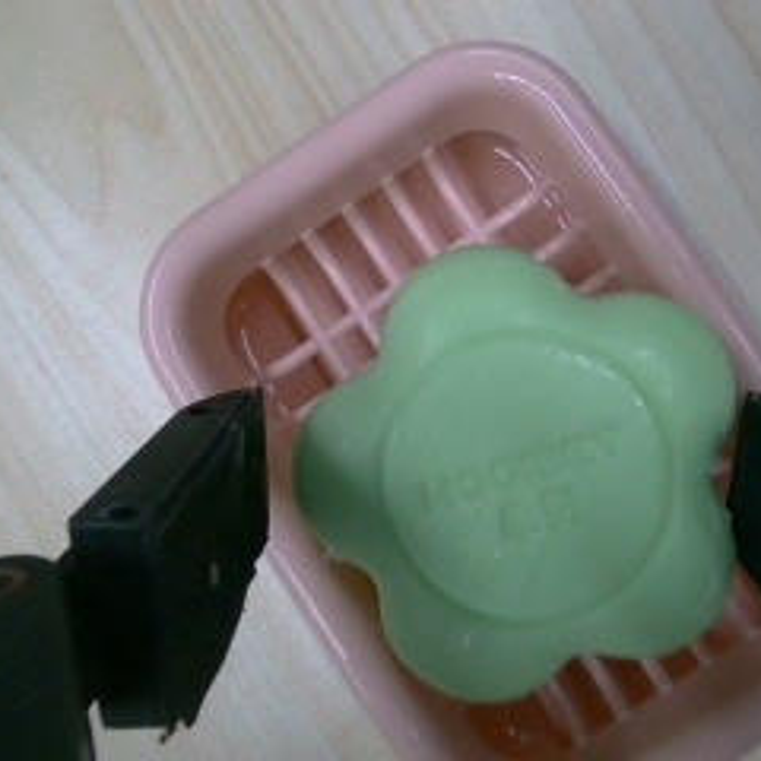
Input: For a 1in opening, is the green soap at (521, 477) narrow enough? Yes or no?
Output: No
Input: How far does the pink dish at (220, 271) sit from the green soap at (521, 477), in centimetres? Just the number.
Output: 6.2
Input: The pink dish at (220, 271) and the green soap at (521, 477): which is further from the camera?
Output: pink dish
